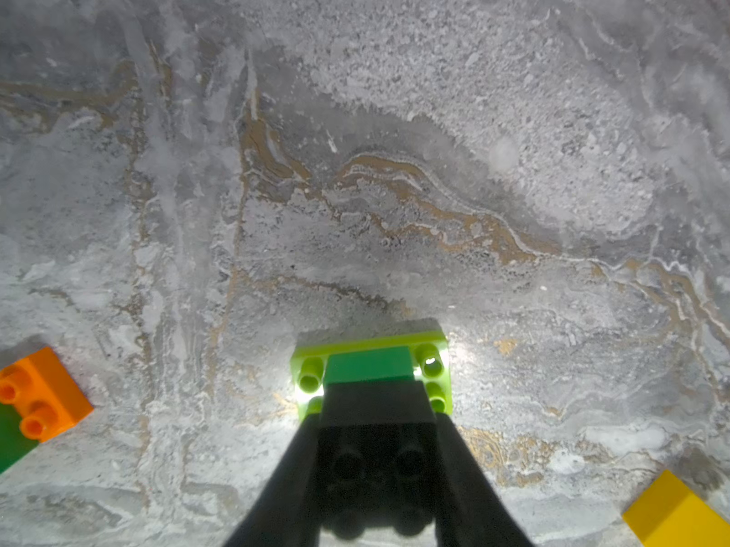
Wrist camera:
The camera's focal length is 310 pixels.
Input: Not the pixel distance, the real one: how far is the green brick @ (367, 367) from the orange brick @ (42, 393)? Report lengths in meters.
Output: 0.125 m
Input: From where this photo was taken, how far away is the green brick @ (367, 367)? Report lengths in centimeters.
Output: 10.7 cm
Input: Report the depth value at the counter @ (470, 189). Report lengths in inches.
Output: 4.1 in
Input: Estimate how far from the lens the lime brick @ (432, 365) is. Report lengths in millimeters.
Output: 117 mm
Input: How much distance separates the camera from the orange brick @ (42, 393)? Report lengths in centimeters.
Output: 12.4 cm
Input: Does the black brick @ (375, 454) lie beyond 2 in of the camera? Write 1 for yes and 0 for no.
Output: 1
